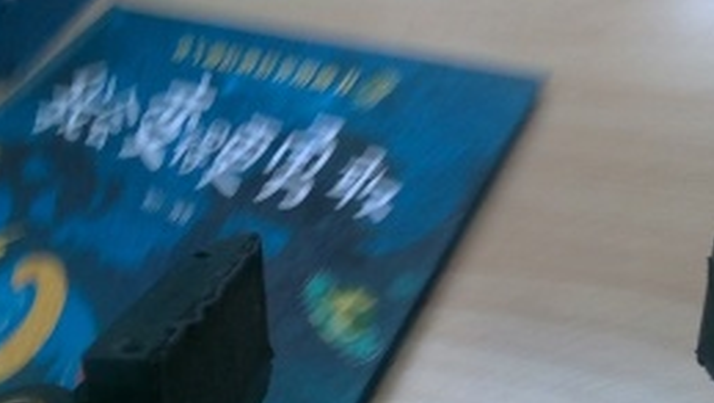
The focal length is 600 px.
Is the surface at (81, 241) at a shallower depth than the surface at (481, 374)? Write 1 for yes and 0 for no.
Answer: 0
Which one is less deep in the scene, the surface at (420, 224) or the surface at (401, 51)?
Answer: surface at (420, 224)
The surface at (663, 81) — depth, in cm? Leave out the unit.
Answer: 19.0
Tell me the distance between the camera and the surface at (97, 263). [cm] Leave out the unit.
Answer: 19.8
What's the camera depth reading for the surface at (481, 150), in cm? Leave out the unit.
Answer: 18.1
Distance between the surface at (481, 374) and the surface at (663, 81) please
[cm] Leave out the unit.
Answer: 11.7
What's the straight distance from the surface at (420, 224) over to the surface at (97, 263), in cm? Leave out the unit.
Answer: 10.3
